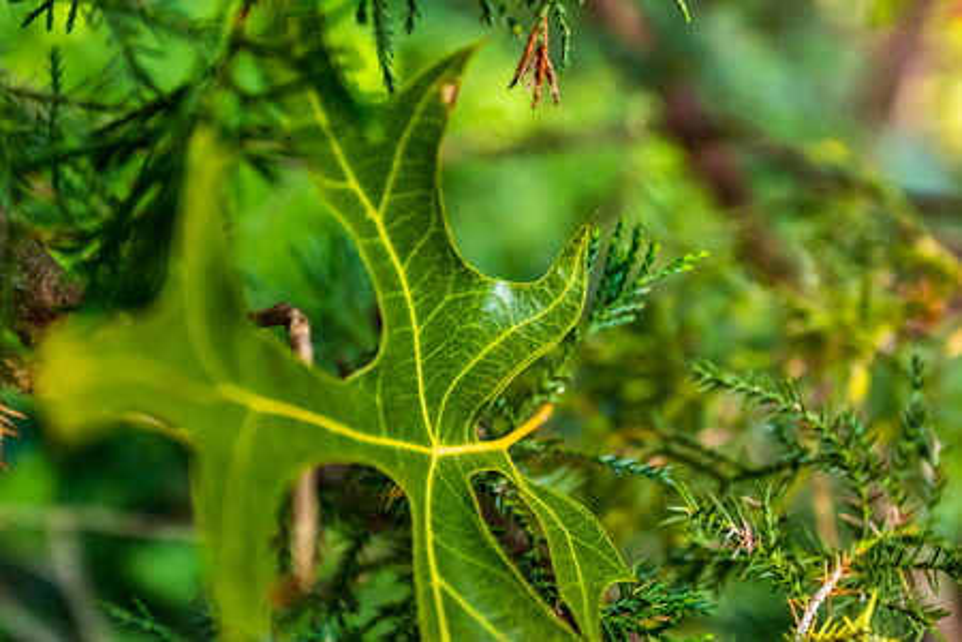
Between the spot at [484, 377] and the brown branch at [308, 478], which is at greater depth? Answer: brown branch at [308, 478]
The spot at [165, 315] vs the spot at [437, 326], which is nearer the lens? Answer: spot at [165, 315]
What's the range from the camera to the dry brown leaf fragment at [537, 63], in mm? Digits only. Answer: 251
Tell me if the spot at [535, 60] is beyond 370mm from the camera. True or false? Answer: False
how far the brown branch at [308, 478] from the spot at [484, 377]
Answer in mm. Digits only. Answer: 68
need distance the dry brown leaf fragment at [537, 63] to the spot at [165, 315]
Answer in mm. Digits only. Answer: 95
